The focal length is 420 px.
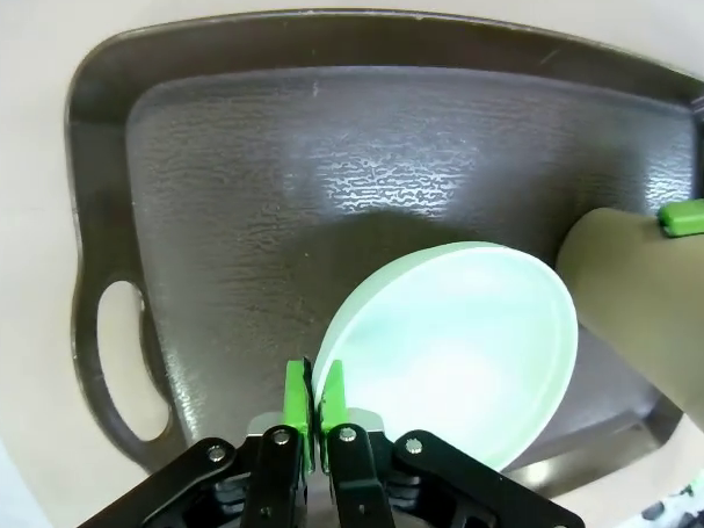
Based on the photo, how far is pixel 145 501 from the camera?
0.08 m

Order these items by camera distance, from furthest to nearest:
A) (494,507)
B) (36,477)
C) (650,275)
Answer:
(36,477) > (650,275) > (494,507)

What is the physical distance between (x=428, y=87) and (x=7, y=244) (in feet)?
0.73

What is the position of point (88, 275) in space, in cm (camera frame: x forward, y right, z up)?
(15.3, -11.0, -0.5)

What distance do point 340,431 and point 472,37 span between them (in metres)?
0.16

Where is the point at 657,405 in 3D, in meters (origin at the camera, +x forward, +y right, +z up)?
(0.278, 0.260, -0.119)

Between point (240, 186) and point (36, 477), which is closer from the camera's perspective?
point (240, 186)

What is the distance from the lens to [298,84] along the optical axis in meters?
0.17

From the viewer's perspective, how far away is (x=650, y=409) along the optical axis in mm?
278

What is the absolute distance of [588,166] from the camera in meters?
0.20

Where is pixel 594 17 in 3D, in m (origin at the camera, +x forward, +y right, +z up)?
(0.182, 0.137, 0.139)

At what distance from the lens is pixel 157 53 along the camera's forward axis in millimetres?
141

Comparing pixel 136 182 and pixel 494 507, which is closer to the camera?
pixel 494 507

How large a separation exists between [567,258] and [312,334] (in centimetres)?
14.0

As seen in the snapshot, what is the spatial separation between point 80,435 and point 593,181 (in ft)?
1.09

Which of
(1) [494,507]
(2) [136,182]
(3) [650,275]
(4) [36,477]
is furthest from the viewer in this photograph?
(4) [36,477]

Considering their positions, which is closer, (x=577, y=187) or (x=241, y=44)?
(x=241, y=44)

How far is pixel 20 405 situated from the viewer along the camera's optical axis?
7.39 inches

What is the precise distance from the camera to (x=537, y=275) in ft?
0.50

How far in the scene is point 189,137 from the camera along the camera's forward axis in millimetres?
167

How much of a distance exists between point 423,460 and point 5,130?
0.742ft

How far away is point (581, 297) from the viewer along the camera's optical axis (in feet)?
0.64

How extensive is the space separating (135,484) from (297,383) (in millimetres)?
174
